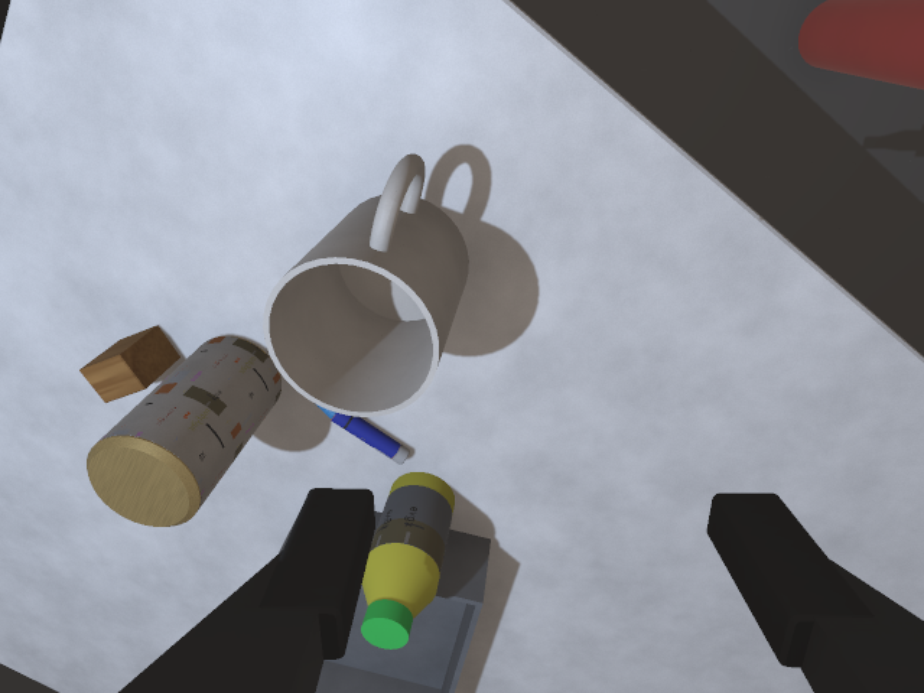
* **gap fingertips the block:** 38.1 cm
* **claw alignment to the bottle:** 5.2 cm to the left, 21.2 cm down
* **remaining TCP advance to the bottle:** 23.7 cm
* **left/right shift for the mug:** 8.1 cm to the left
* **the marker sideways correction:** 8.4 cm to the left
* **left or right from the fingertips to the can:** left
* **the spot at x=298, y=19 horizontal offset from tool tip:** 10.4 cm to the left
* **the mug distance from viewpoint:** 38.0 cm
